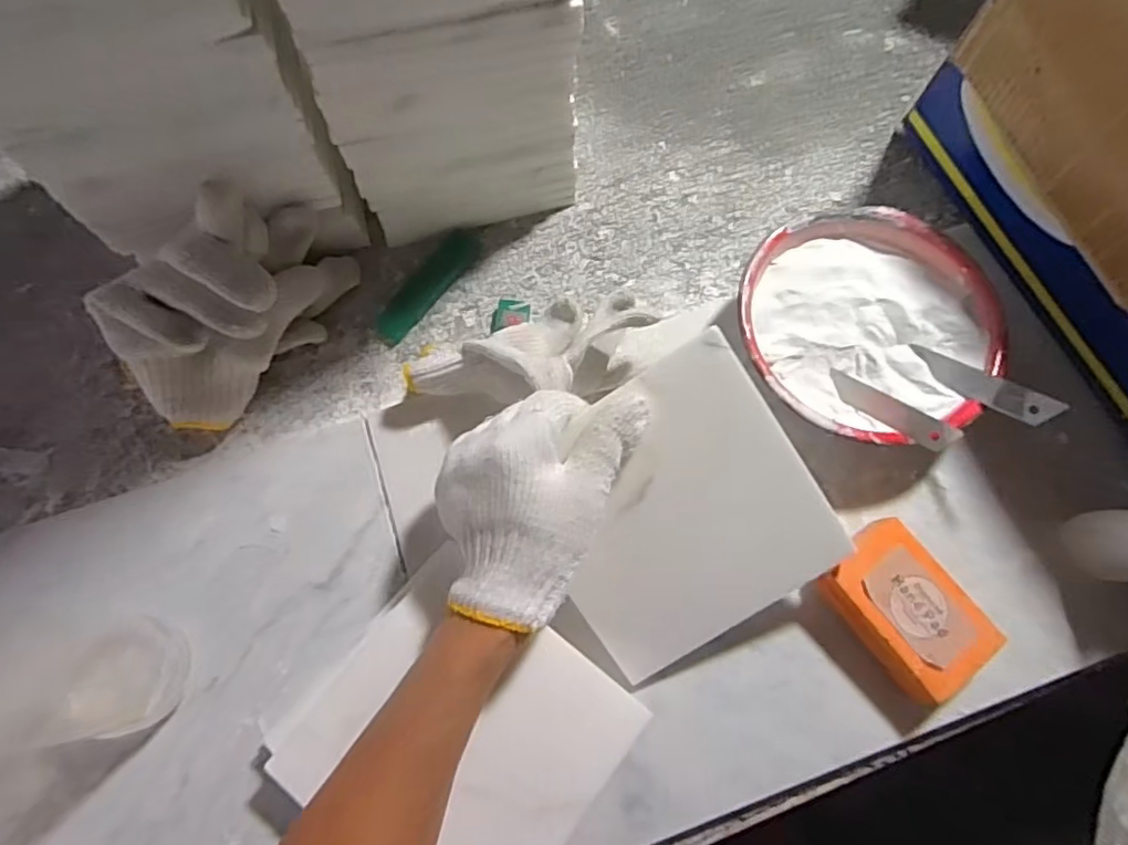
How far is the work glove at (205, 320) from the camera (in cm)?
42.0
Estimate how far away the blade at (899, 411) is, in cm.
40.0
